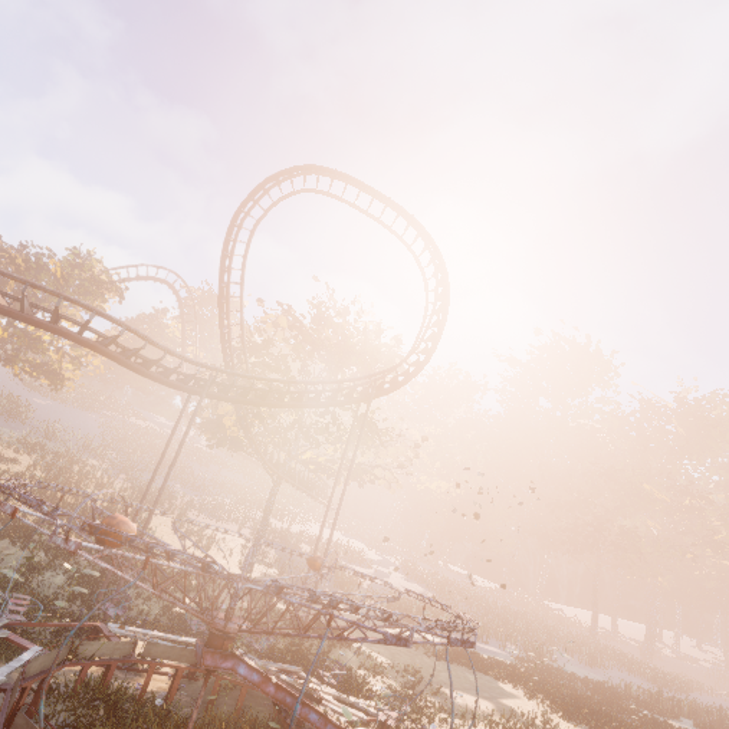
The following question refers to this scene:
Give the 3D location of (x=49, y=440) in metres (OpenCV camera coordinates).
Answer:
(-27.68, 6.73, 40.29)

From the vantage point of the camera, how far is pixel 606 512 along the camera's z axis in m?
57.5

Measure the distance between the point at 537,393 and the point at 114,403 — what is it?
68.3m

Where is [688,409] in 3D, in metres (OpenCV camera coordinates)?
(44.17, 6.14, 63.36)

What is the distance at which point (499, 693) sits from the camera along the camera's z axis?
2116 centimetres

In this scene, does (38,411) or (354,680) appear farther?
(38,411)

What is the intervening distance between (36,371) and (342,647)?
29094mm

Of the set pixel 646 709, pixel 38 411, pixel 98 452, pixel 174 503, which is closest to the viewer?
pixel 646 709

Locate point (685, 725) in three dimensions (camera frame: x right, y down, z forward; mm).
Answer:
(18461, 20816, 27016)

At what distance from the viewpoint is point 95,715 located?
33.3 feet

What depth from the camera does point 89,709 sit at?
10004mm

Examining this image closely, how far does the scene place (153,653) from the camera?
11804 millimetres

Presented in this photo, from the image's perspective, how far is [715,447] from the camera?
60225mm

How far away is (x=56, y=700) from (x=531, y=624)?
5012cm

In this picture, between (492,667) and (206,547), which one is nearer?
(492,667)

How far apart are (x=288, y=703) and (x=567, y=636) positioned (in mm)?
47933

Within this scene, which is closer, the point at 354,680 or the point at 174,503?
the point at 354,680

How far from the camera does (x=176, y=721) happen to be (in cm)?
1005

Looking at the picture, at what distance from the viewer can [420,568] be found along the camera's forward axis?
178 ft

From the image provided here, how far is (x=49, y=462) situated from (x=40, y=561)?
757 inches

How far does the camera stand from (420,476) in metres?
65.9

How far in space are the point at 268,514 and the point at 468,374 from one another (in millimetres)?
40669

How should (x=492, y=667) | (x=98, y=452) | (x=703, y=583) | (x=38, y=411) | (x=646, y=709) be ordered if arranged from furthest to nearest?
1. (x=703, y=583)
2. (x=38, y=411)
3. (x=98, y=452)
4. (x=646, y=709)
5. (x=492, y=667)
